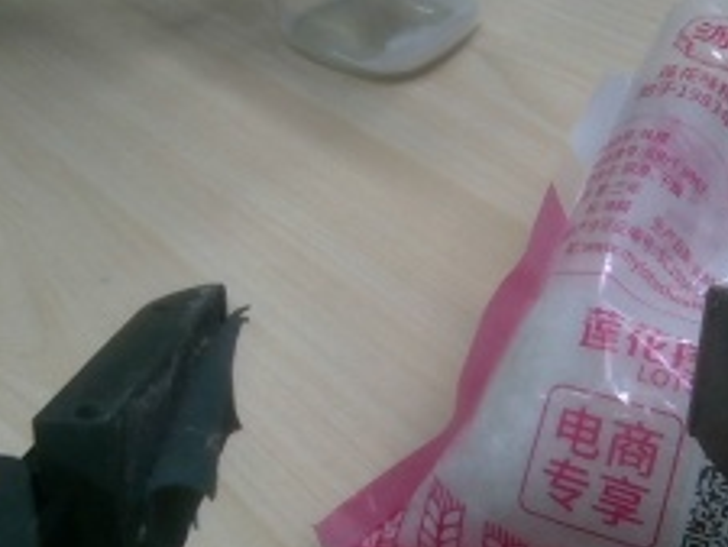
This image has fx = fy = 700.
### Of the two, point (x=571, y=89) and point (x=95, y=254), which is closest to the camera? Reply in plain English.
Point (x=95, y=254) is closest.

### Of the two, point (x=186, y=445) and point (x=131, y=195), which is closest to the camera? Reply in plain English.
Point (x=186, y=445) is closest.

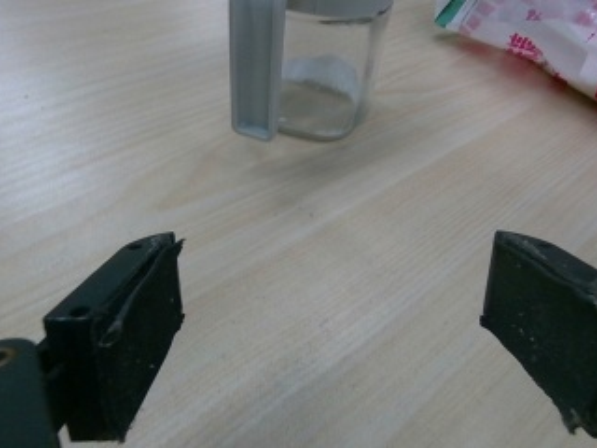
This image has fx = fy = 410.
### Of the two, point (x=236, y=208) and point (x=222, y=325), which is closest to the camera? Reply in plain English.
Point (x=222, y=325) is closest.

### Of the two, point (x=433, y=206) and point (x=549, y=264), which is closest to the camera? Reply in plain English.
Point (x=549, y=264) is closest.

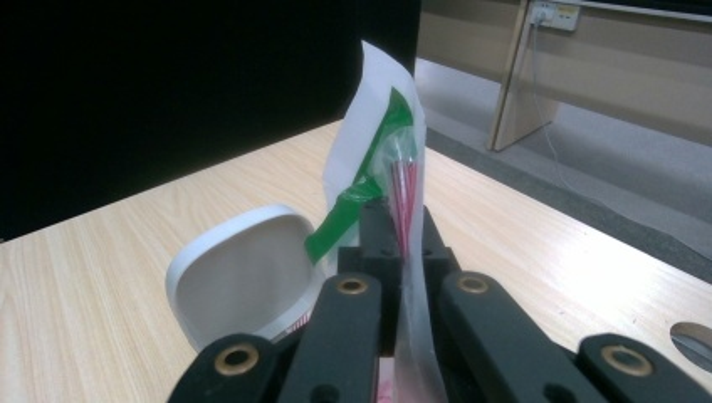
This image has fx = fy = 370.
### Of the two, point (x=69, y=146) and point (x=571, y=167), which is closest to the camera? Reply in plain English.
Point (x=69, y=146) is closest.

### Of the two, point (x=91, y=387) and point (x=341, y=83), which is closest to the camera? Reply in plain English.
Point (x=91, y=387) is closest.

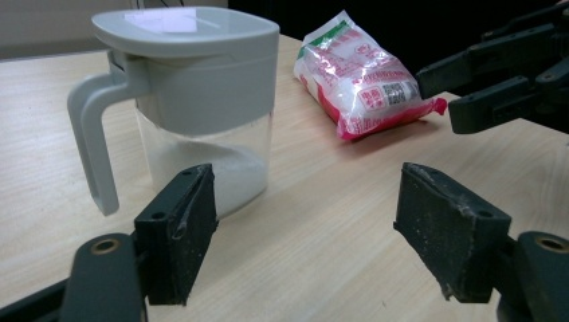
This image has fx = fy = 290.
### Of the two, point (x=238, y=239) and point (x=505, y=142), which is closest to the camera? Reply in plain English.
Point (x=238, y=239) is closest.

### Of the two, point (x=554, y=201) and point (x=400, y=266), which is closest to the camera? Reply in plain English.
Point (x=400, y=266) is closest.

